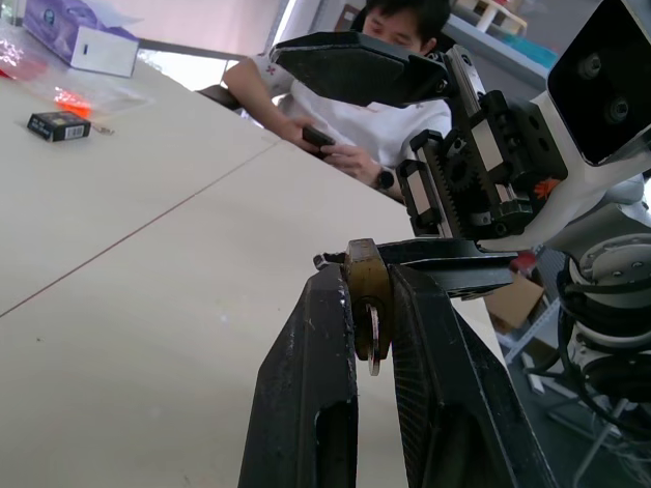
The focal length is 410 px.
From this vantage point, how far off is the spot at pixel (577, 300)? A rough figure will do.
0.26 m
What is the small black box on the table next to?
It is next to a clear plastic bag, near the table's edge.
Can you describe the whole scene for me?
A pale table with a thin dark red line across it fills much of the view, with a purple and white box, a plastic bag and a small black box on it. Black gripper fingers are in the foreground, holding a small brass-coloured object, and more robot parts are on the right. Behind the table, a person in a white top is looking down at a phone.
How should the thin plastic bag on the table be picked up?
Pinch a loose fold of the plastic gently and lift slowly so it doesn't tear or spill anything inside.
